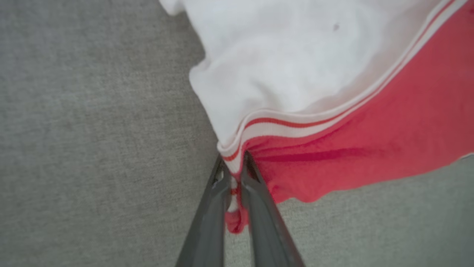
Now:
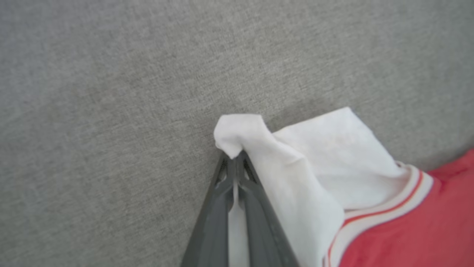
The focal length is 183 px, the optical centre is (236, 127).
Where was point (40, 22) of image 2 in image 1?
out of view
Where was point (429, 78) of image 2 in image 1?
out of view
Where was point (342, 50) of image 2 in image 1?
out of view
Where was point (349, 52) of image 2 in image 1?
out of view
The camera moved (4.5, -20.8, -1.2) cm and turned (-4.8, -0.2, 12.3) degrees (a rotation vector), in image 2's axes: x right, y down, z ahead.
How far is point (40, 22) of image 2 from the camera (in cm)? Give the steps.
In image 1: out of view, so can't triangulate
Depth by eye: about 9.9 cm
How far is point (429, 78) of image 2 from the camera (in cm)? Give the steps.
In image 1: out of view, so can't triangulate
Depth by eye: about 12.9 cm
